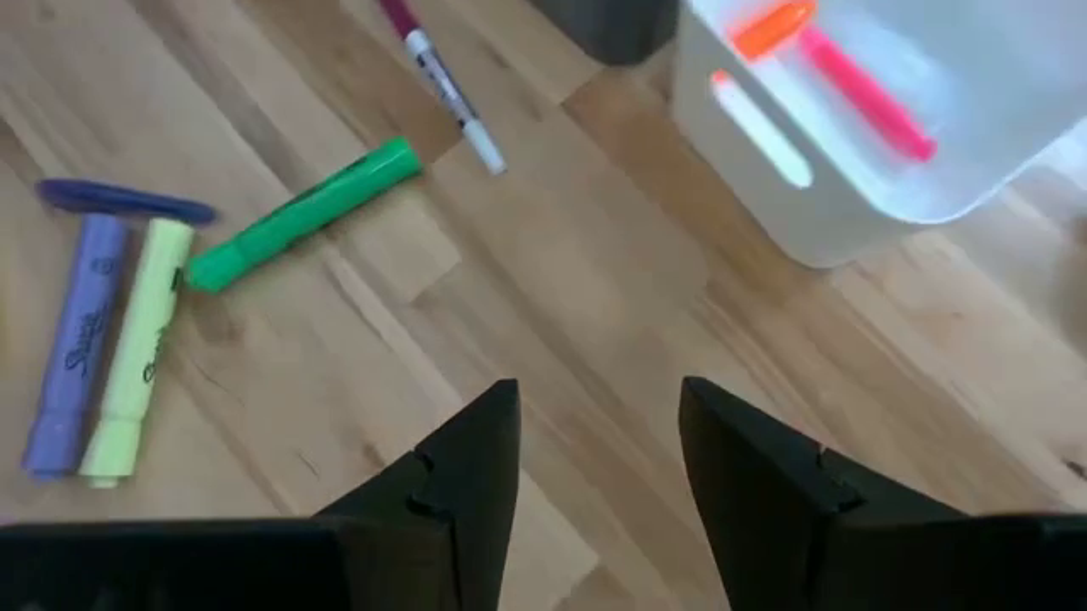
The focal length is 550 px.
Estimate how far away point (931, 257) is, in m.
0.26
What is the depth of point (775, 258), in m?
0.27
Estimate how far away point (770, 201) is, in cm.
24.6
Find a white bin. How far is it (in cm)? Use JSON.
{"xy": [975, 60], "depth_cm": 28.0}
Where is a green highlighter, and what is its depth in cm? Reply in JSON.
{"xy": [391, 163], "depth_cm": 26.5}
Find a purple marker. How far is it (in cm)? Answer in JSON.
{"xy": [51, 457], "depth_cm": 23.5}
